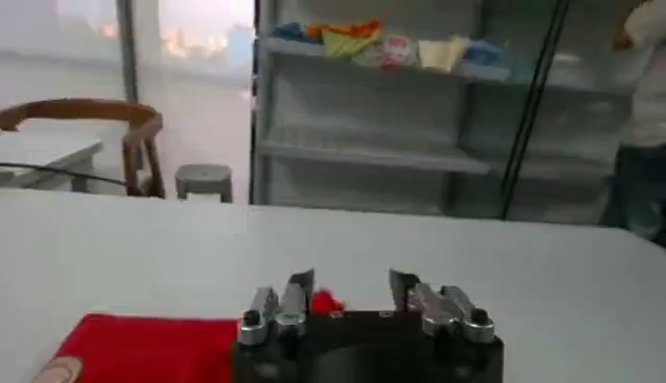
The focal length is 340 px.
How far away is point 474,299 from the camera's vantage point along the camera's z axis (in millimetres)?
427

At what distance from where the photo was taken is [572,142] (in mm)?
1544

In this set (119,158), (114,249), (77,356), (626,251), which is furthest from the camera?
(119,158)

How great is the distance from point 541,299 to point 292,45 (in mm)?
1055

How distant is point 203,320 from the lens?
323 millimetres

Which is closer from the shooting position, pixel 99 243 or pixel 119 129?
pixel 99 243

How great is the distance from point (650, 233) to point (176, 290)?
1.49 metres

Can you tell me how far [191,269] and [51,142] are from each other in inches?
27.22

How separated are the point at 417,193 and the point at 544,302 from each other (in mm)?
1332

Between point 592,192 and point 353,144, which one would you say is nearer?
point 353,144

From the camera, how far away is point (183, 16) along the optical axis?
5.284 ft

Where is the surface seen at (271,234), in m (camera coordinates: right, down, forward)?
(-0.096, 0.059, 0.522)

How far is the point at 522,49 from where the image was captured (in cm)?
123.3

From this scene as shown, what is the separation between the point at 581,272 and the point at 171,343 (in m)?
0.57

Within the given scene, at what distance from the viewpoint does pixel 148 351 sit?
27.9 centimetres

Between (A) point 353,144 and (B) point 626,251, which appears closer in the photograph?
(B) point 626,251

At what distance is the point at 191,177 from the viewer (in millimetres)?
1569

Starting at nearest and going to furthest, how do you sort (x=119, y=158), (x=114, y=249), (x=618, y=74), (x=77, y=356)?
(x=77, y=356) < (x=114, y=249) < (x=618, y=74) < (x=119, y=158)

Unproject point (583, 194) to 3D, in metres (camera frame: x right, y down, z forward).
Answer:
(1.186, -0.008, 1.620)

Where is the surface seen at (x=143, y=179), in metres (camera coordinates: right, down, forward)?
(-0.824, -0.070, 1.472)

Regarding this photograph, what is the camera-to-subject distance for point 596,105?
150.2 centimetres

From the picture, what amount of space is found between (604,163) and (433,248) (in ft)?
4.84

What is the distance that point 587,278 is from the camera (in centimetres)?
50.6
